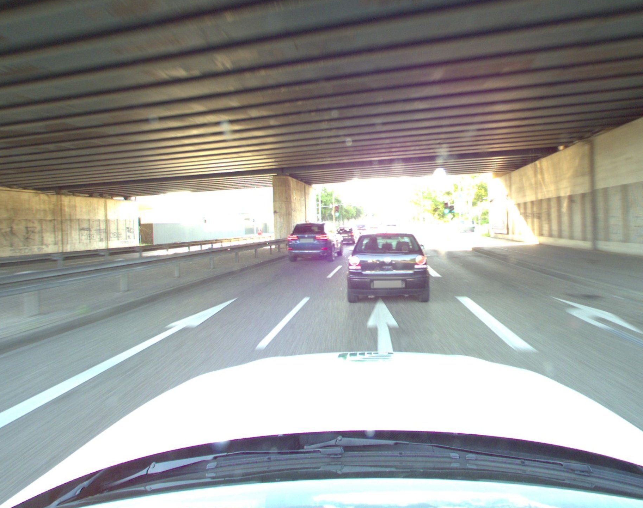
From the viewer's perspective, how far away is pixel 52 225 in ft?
96.0

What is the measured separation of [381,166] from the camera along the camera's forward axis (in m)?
22.0

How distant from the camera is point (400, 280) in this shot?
6062mm

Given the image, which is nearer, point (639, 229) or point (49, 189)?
point (639, 229)

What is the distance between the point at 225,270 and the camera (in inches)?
464

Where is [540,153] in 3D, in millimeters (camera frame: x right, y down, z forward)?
(12477, -5577, 17615)

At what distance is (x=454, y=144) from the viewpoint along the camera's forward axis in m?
15.3

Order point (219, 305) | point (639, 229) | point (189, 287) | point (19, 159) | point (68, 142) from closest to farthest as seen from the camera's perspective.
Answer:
1. point (219, 305)
2. point (189, 287)
3. point (639, 229)
4. point (68, 142)
5. point (19, 159)

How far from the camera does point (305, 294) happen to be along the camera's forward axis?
25.7ft

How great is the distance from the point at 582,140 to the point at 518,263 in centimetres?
579

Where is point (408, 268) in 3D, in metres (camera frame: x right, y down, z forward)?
(1.60, 0.26, 6.08)

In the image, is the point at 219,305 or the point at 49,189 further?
the point at 49,189

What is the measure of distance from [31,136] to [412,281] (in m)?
15.2

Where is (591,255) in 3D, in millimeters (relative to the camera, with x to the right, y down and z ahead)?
(9666, 73, 11172)

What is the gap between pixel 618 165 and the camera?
10.7m

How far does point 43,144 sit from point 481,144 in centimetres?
1928

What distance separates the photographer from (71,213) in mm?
30761

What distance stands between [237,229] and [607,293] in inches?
2267

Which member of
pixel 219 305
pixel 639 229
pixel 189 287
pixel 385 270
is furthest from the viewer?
pixel 639 229

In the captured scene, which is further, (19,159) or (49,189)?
(49,189)

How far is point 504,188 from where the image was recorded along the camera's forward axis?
22.9 meters

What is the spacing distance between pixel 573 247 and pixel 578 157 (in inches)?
153

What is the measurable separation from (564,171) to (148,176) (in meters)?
24.6
